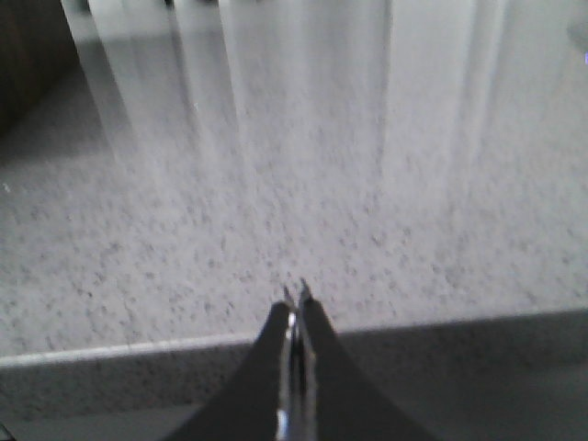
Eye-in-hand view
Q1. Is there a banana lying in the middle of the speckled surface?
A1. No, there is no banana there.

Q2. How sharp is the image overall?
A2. Soft and somewhat blurry

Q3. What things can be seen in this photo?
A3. A speckled countertop, dark gripper tips, and a dark brown object at the left edge

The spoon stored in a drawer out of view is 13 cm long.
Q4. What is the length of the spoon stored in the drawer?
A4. 13 cm

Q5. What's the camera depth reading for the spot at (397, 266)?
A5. roughly 0.194 m

